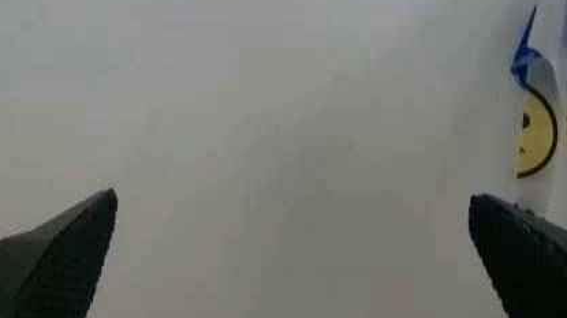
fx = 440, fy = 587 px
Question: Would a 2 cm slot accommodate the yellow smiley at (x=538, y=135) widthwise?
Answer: No

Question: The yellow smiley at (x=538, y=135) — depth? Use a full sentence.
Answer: The distance from the camera to the yellow smiley at (x=538, y=135) is 19.8 in.

